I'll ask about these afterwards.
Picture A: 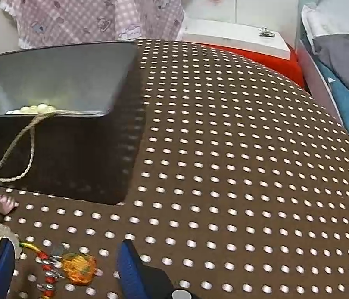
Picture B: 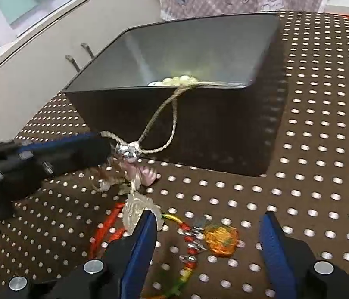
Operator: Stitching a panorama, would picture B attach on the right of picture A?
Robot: No.
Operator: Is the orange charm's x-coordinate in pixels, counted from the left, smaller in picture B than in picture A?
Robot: No.
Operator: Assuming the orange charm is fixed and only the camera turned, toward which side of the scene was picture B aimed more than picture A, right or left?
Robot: Left.
